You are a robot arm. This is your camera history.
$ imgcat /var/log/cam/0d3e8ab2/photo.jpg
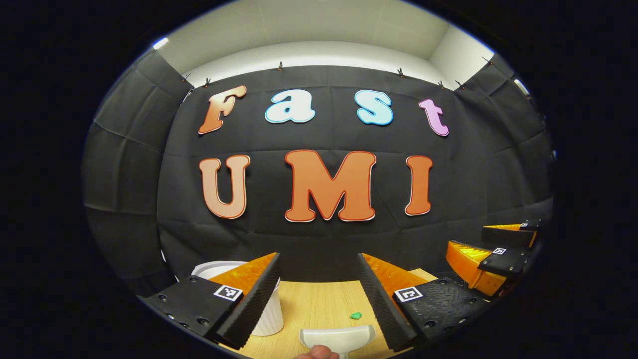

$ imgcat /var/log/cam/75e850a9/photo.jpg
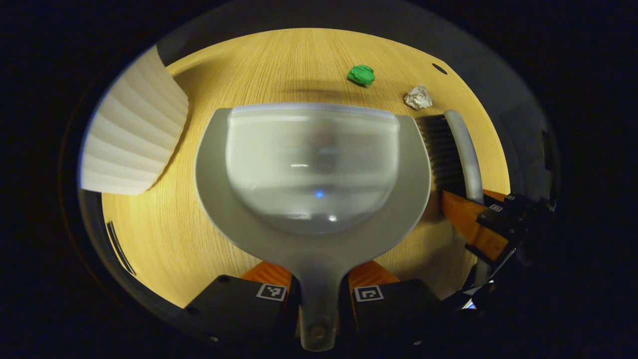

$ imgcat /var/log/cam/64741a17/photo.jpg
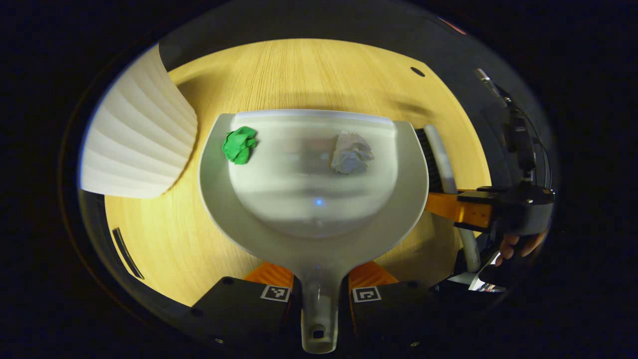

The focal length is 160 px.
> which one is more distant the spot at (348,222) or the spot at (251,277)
The spot at (348,222).
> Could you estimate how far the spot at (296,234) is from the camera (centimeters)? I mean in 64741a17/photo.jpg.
About 14.1 centimetres.
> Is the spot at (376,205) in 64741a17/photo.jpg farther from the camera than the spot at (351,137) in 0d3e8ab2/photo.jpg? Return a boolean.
False
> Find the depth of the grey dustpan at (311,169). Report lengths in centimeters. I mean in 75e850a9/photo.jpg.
About 15.4 centimetres.
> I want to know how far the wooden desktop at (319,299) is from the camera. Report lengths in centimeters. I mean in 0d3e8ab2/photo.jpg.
About 45.7 centimetres.
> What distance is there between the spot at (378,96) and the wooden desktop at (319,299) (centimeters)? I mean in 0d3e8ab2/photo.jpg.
About 109.5 centimetres.
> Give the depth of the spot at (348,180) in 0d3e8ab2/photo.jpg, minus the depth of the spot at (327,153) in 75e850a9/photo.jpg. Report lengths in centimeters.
47.3 centimetres.
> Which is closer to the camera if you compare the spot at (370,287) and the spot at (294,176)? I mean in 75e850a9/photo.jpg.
The spot at (370,287).
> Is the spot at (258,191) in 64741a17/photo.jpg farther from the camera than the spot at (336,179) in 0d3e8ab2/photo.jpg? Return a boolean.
False
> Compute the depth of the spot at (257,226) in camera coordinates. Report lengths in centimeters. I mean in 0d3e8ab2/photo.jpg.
About 61.4 centimetres.
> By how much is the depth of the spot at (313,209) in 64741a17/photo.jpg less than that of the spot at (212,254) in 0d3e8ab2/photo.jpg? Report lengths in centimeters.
48.1 centimetres.
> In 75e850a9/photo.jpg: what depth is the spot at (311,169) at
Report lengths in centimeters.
About 15.4 centimetres.
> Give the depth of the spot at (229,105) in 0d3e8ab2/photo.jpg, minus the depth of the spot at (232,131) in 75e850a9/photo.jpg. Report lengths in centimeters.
56.4 centimetres.
